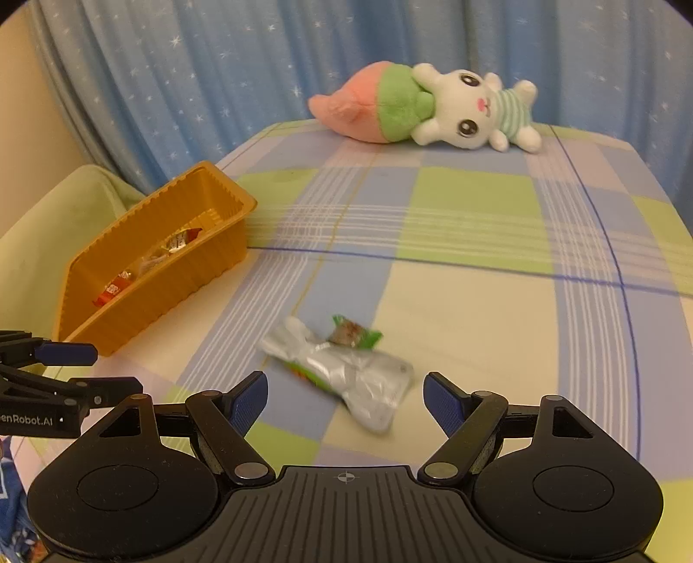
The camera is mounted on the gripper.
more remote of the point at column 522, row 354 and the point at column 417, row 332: The point at column 417, row 332
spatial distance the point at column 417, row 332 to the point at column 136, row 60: 1186 millimetres
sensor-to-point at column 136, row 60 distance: 674 millimetres
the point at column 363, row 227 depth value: 337 millimetres
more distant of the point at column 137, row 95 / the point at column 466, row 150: The point at column 137, row 95
